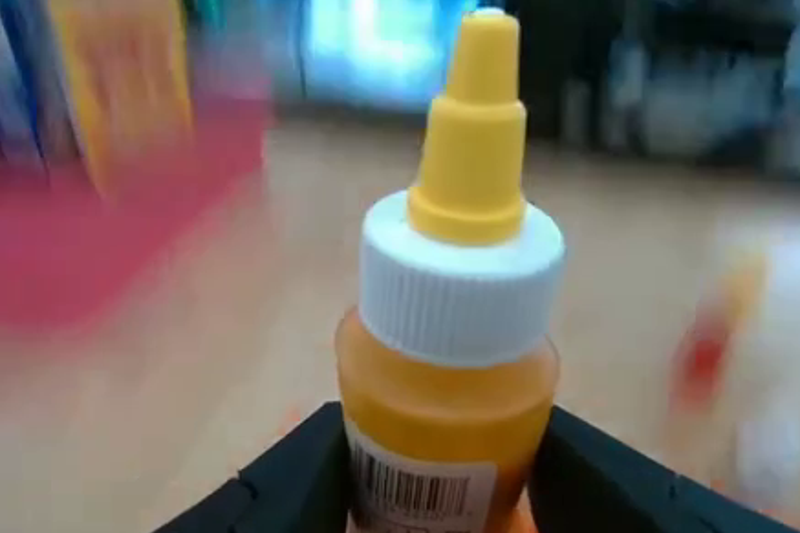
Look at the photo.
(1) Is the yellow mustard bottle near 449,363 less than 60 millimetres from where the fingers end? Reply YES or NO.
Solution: YES
